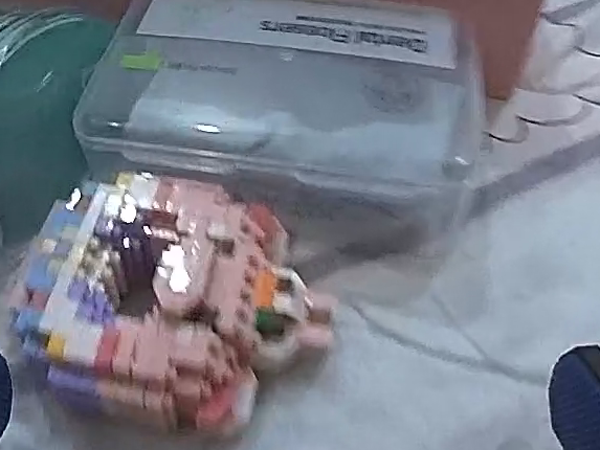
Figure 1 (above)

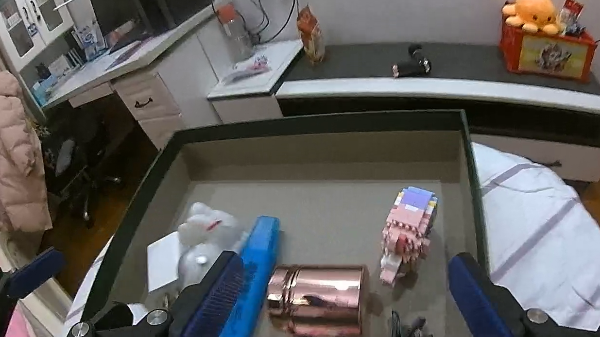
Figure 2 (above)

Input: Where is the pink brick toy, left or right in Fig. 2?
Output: Right
